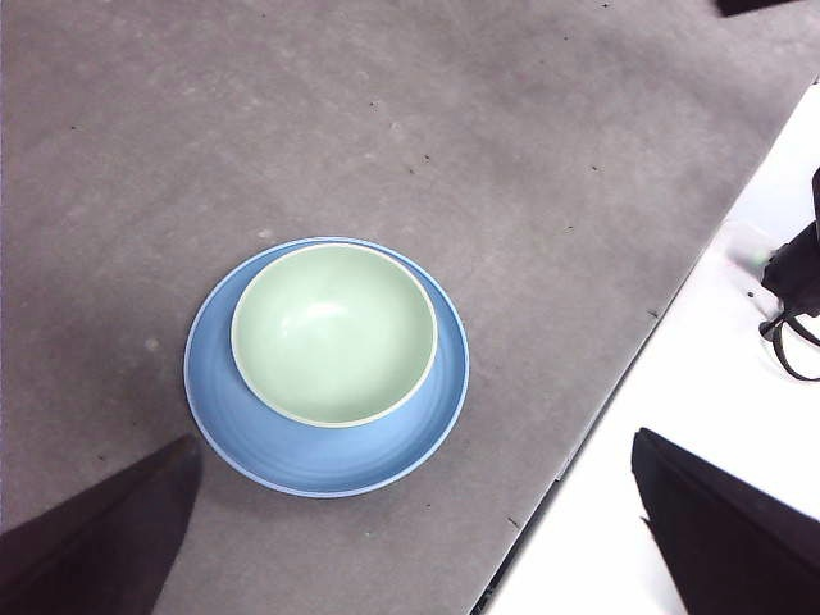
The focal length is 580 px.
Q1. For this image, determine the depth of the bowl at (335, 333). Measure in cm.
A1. 44.5 centimetres

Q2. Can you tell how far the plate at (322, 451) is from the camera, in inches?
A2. 15.6 inches

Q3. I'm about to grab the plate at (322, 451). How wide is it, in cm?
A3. 20.2 centimetres

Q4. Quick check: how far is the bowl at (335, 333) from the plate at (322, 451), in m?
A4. 0.092 metres

